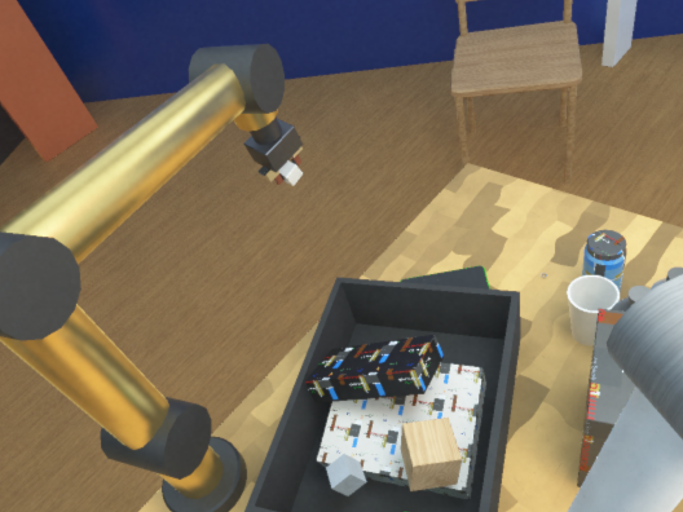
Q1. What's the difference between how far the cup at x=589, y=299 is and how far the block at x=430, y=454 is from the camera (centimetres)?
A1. That's about 20.4 cm.

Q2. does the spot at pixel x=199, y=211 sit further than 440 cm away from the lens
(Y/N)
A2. N.

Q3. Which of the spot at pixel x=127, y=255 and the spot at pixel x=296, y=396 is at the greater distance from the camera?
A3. The spot at pixel x=127, y=255 is the more distant one.

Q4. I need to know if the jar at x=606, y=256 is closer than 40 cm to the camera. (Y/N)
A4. N.

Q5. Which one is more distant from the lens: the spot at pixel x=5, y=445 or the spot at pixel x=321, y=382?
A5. It's the spot at pixel x=5, y=445.

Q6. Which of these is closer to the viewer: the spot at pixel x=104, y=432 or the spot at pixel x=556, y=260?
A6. The spot at pixel x=104, y=432 is the nearer one.

